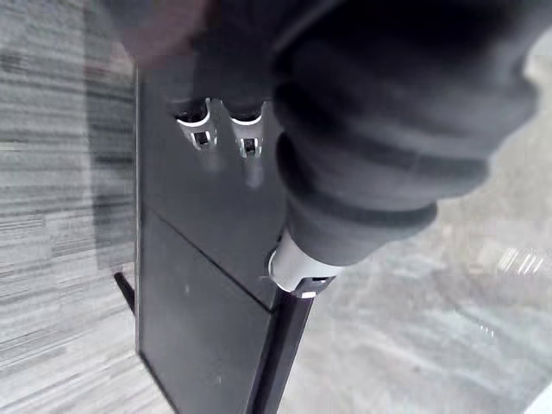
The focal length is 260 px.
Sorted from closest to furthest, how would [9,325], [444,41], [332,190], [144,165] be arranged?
[444,41], [332,190], [144,165], [9,325]

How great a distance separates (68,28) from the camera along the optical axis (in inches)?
18.72

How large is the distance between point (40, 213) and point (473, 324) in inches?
34.57

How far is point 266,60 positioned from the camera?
0.07 meters

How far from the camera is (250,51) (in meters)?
0.08

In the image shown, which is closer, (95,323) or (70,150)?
(70,150)

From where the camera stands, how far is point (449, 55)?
49 mm

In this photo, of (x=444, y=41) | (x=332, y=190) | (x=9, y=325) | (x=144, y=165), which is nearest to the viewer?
(x=444, y=41)

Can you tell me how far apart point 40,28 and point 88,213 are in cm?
37.9

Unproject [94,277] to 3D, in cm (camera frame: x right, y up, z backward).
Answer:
(-52.0, -17.1, -71.6)

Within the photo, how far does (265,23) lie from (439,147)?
0.05m

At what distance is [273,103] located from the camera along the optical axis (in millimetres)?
76

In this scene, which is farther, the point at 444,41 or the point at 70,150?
the point at 70,150

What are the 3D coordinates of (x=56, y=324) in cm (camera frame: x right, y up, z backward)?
(-60.9, -29.4, -69.4)

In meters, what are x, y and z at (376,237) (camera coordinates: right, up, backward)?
(0.033, -0.008, -0.092)

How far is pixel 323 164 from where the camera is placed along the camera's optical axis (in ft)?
0.25

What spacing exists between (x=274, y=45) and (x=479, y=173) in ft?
0.21

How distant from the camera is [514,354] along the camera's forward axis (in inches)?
16.21

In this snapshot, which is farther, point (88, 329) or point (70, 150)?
point (88, 329)

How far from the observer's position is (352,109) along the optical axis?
0.06m

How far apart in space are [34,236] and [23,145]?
0.20 metres

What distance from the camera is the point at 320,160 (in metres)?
0.08
